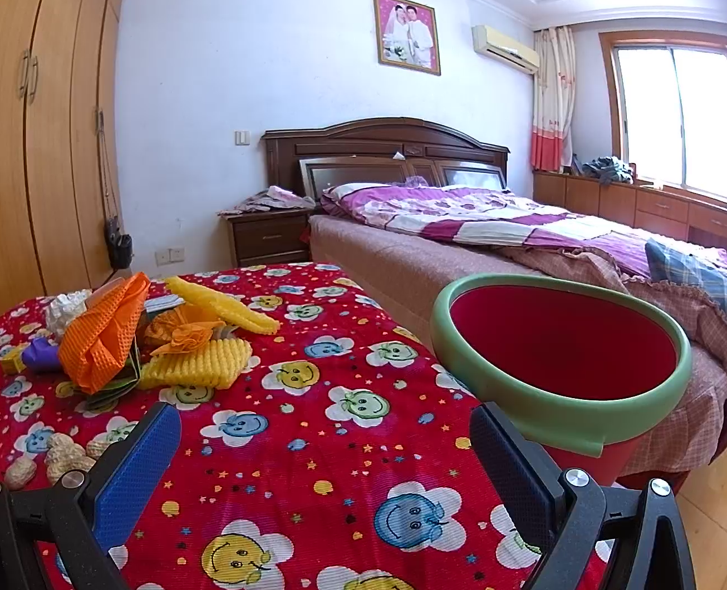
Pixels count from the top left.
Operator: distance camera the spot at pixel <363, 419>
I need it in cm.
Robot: 18.6 cm
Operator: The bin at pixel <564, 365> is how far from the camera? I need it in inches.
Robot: 14.1 in
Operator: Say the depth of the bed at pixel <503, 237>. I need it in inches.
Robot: 38.7 in
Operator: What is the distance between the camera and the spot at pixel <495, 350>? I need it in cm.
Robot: 37.5 cm
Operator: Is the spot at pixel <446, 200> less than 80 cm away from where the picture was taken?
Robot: No
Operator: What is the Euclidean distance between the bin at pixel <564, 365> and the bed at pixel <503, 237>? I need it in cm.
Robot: 70.1 cm
